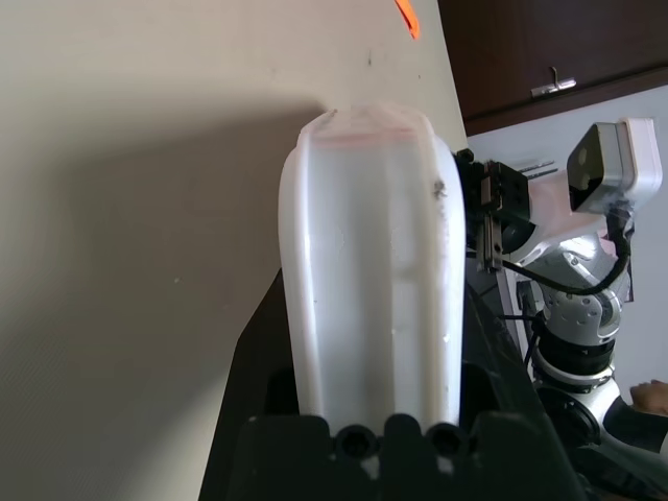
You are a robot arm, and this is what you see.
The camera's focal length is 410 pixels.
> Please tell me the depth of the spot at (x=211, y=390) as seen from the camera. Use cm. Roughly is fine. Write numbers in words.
twelve centimetres
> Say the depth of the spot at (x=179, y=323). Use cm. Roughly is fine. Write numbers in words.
eleven centimetres
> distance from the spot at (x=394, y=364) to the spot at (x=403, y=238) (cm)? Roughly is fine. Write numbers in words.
two centimetres
